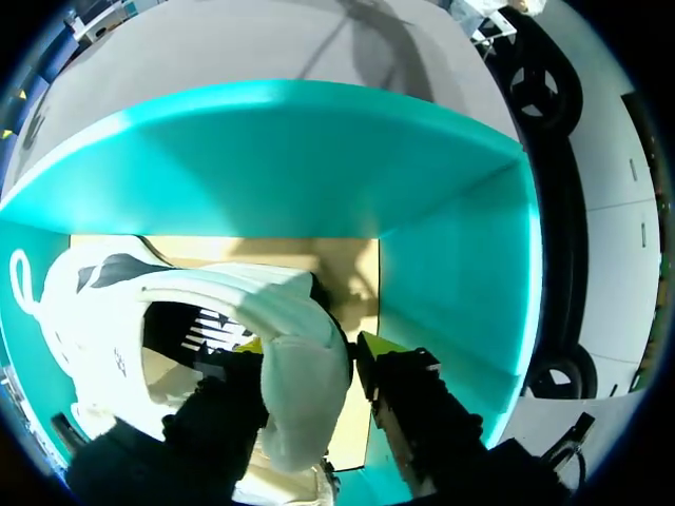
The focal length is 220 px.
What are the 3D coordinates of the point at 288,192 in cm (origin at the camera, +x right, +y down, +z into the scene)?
(-1.5, -2.2, 8.2)

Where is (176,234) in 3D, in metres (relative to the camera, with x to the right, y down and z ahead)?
(-0.120, -0.013, 0.148)

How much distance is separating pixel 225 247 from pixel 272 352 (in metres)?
0.115

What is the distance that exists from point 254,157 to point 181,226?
10.1cm

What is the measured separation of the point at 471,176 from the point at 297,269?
120mm

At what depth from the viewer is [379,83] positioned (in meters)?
0.197

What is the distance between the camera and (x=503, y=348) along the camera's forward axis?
5.4 centimetres

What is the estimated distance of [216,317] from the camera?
112 mm

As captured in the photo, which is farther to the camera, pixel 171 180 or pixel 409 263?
pixel 409 263

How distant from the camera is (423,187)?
2.96 inches

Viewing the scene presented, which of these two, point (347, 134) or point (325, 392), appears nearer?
point (347, 134)

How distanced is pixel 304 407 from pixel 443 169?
0.092 metres

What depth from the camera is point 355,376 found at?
0.169m

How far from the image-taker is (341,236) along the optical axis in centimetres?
16.7

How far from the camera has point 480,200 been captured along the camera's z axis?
68mm

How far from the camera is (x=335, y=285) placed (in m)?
0.172

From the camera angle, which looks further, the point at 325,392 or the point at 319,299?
the point at 319,299

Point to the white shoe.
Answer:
[115, 307]
